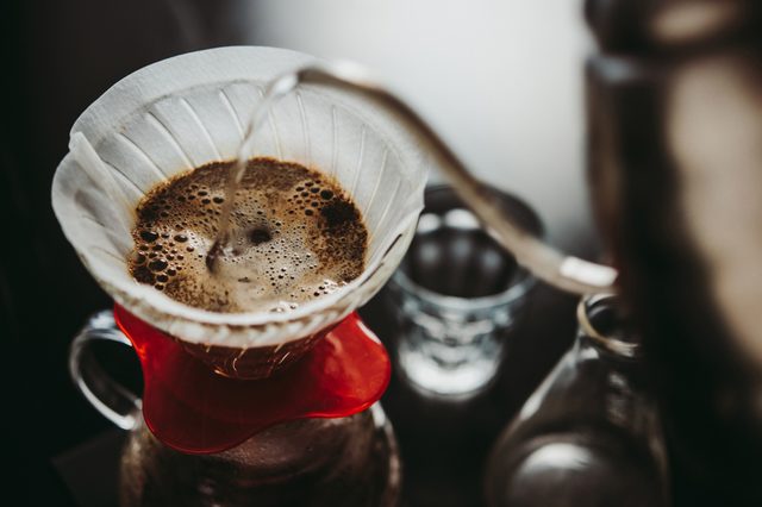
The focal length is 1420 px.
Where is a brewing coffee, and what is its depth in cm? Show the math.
Pixel: (261, 235)
Edge pixels: (135, 242), (366, 235)
Size in pixels = √((366 - 135)² + (242 - 235)²) = 231 px
Real size ≈ 7.7 cm
Depth = focal length · real size / size in pixels = 1420 · 7.7 / 231 = 47.3 cm
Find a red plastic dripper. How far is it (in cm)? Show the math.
Pixel: (253, 402)
Edge pixels: (143, 395), (388, 376)
Size in pixels = √((388 - 143)² + (395 - 376)²) = 246 px
Real size ≈ 8.2 cm
Depth = focal length · real size / size in pixels = 1420 · 8.2 / 246 = 47.3 cm
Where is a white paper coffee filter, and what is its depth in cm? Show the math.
Pixel: (210, 132)
Edge pixels: (56, 171), (424, 182)
Size in pixels = √((424 - 56)² + (182 - 171)²) = 368 px
Real size ≈ 12.1 cm
Depth = focal length · real size / size in pixels = 1420 · 12.1 / 368 = 46.7 cm
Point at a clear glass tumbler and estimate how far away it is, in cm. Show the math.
Pixel: (456, 298)
Edge pixels: (442, 395), (494, 191)
Size in pixels = √((494 - 442)² + (395 - 191)²) = 211 px
Real size ≈ 9.2 cm
Depth = focal length · real size / size in pixels = 1420 · 9.2 / 211 = 61.9 cm
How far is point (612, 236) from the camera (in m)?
0.354
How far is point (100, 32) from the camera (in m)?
0.703
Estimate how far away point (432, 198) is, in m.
0.638
